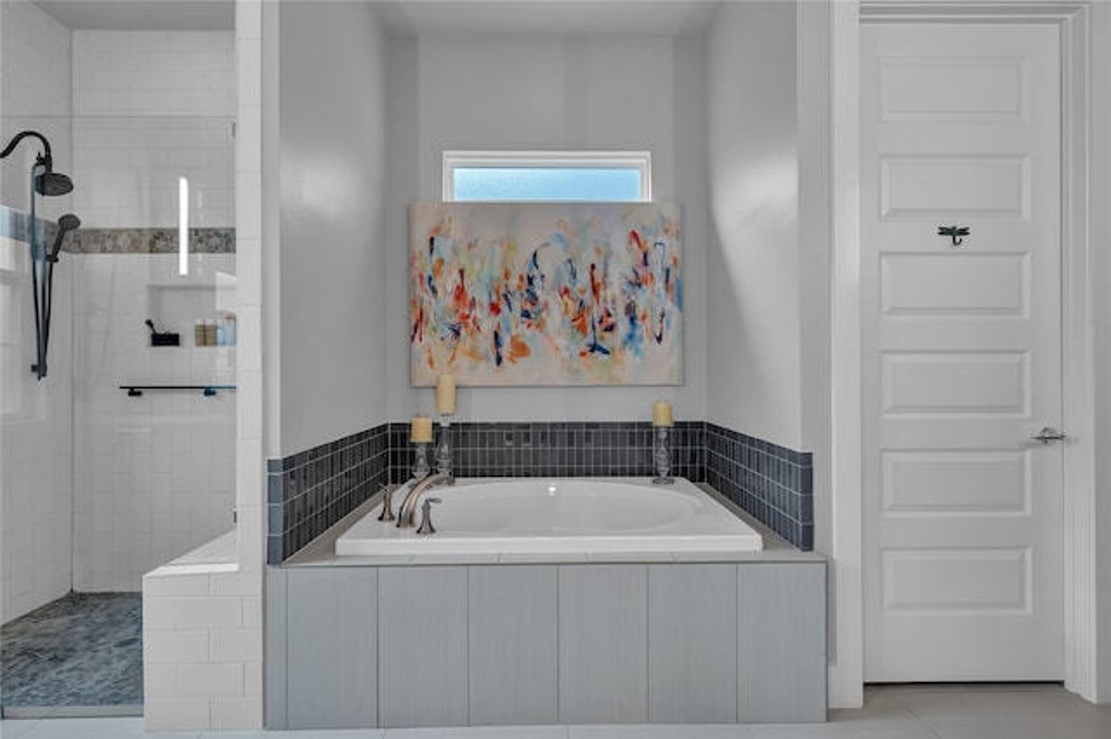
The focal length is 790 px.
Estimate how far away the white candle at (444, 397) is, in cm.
338.9
